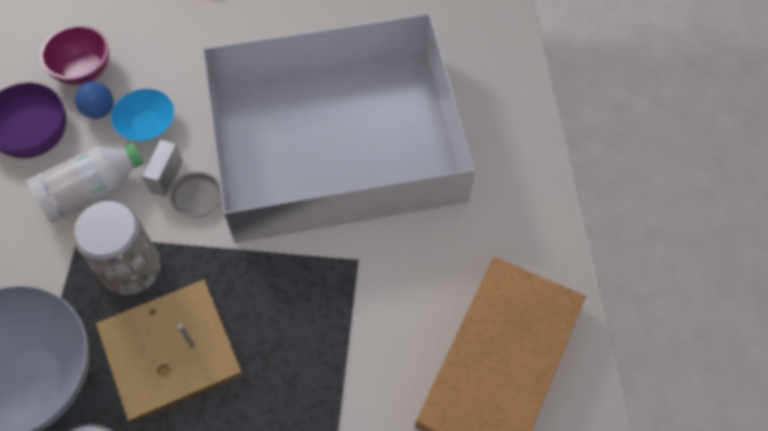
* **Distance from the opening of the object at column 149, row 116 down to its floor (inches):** 0.8
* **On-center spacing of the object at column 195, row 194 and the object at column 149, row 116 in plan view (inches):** 5.4
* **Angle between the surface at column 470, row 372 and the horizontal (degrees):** 0
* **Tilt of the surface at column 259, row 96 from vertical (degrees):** 90
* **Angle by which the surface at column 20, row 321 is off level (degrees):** 46
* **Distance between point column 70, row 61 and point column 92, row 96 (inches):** 4.4
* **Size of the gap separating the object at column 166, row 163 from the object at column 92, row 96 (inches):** 3.9
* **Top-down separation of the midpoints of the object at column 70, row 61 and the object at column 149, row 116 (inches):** 5.3
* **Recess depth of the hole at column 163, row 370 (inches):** 0.3
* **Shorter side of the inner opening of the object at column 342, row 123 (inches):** 9.6
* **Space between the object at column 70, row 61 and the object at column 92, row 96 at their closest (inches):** 0.3
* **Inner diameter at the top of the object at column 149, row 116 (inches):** 3.2
